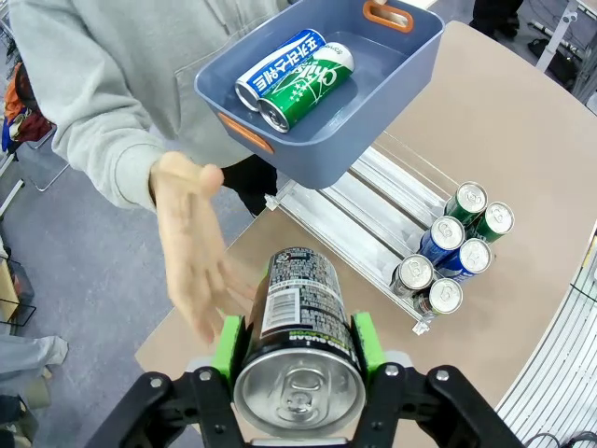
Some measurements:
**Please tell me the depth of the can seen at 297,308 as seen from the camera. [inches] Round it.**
Around 5 in.

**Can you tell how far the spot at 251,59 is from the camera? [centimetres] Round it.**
40 cm, roughly.

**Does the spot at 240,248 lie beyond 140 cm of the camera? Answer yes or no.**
no

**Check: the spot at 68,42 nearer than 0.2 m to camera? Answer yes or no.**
no

